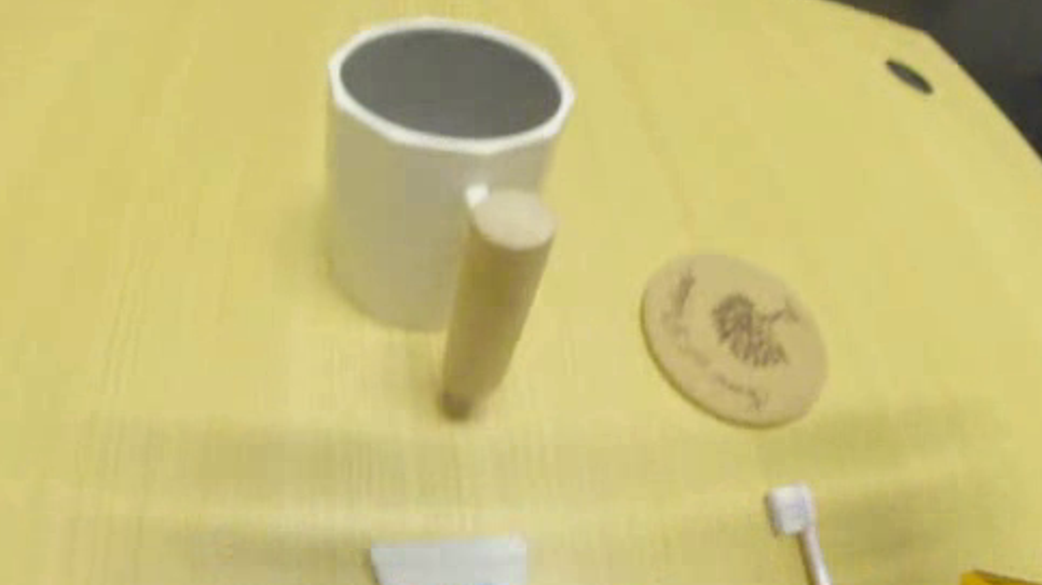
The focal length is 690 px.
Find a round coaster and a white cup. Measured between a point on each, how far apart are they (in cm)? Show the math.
Round coaster: at (732, 331), depth ≈ 28.9 cm
White cup: at (454, 100), depth ≈ 24.6 cm
Offset in the image plane ≈ 15.9 cm
Depth offset = 28.9 − 24.6 = 4.3 cm
Total distance = √(offset in the image plane² + depth offset²) = √(15.9² + 4.3²) = 16.5 cm
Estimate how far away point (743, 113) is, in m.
0.41
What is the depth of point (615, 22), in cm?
45.4
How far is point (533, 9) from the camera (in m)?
0.44
